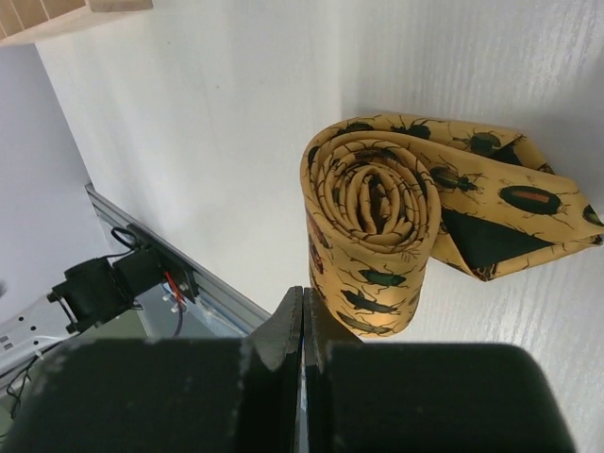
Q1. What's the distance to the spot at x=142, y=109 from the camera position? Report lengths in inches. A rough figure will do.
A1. ~16 in

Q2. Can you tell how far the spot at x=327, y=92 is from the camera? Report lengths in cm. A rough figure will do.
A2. ~22 cm

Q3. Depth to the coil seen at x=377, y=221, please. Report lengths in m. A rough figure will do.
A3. ~0.17 m

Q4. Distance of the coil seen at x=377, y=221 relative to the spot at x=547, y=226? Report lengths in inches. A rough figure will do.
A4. ~3 in

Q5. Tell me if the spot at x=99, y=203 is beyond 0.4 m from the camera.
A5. Yes

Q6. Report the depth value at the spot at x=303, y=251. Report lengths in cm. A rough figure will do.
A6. ~32 cm

